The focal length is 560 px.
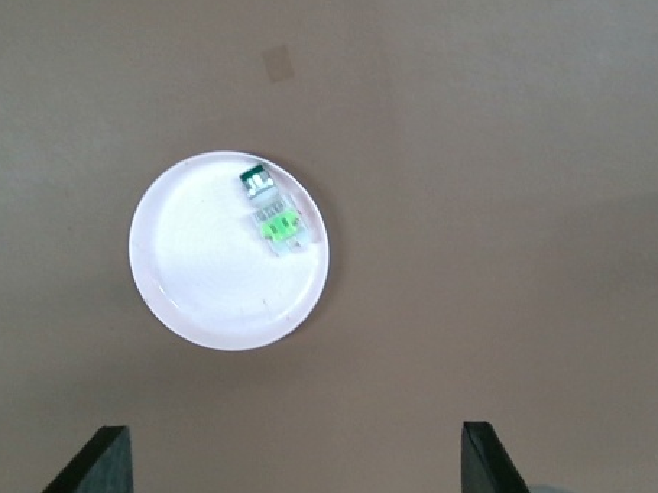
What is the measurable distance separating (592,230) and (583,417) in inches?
7.15

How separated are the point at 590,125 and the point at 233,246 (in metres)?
0.344

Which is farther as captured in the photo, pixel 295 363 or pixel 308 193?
pixel 295 363

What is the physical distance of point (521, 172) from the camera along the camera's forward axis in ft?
1.653

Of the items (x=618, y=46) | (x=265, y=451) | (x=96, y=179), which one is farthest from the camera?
(x=265, y=451)

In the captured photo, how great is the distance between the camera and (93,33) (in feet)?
1.661

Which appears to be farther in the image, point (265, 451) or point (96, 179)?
point (265, 451)

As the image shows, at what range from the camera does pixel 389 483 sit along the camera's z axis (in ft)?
1.853

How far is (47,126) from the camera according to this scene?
52.4cm

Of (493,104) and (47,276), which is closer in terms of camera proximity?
(493,104)

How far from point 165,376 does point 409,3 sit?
0.421 meters

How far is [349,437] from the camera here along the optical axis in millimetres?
559

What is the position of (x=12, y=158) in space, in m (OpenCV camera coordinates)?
(-0.302, -0.084, 0.532)

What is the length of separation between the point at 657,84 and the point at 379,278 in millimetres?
301

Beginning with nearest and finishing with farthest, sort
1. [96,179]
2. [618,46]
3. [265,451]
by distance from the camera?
[618,46] < [96,179] < [265,451]

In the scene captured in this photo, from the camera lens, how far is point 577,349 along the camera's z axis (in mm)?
529

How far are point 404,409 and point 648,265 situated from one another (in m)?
0.266

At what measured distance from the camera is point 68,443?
0.580 metres

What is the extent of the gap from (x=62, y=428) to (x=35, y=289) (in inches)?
5.74

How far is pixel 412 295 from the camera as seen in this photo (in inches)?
20.87

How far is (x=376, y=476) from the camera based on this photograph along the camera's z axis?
565mm

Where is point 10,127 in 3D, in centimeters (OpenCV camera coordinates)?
(-30.1, -11.2, 52.7)

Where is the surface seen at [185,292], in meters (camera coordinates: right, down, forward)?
(-0.137, 0.044, 0.540)
